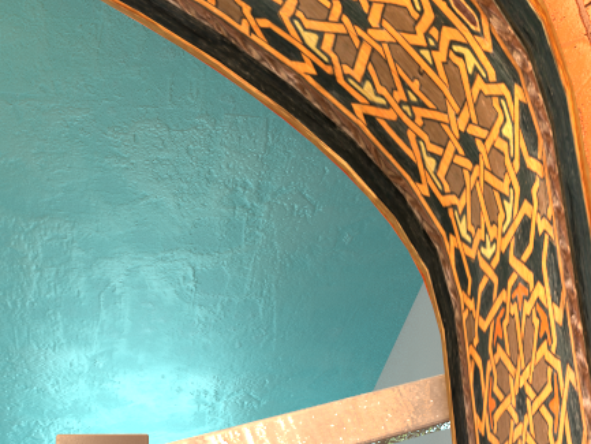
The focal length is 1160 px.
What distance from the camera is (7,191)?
17.4ft

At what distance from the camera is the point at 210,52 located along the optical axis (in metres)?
3.64

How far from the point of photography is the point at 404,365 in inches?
251

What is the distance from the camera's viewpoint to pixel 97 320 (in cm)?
625

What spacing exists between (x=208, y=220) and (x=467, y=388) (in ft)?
8.67

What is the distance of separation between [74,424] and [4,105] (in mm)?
2904

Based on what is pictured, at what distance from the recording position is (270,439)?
319 centimetres

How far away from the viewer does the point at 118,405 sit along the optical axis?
23.3 feet

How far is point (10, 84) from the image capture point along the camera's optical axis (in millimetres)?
4740

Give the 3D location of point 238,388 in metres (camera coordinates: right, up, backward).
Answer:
(-0.32, -0.94, -7.02)

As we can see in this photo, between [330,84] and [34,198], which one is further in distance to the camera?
[34,198]

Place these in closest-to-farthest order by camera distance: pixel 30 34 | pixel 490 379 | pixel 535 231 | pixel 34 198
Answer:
pixel 535 231
pixel 490 379
pixel 30 34
pixel 34 198

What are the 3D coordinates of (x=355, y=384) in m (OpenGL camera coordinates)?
(0.32, -0.93, -7.06)

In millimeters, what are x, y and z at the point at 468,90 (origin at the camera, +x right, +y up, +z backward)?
(385, 317, -2861)

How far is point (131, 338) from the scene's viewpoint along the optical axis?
643cm

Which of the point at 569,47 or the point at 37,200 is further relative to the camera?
the point at 37,200

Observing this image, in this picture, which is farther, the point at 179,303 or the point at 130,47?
the point at 179,303

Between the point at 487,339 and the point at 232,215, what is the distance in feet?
8.94

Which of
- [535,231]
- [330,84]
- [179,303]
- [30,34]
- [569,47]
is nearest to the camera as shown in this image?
[569,47]

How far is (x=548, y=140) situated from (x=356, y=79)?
2.81ft

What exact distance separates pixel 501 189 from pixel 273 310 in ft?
11.6

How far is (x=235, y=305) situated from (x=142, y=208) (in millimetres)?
933

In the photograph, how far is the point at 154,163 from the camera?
203 inches
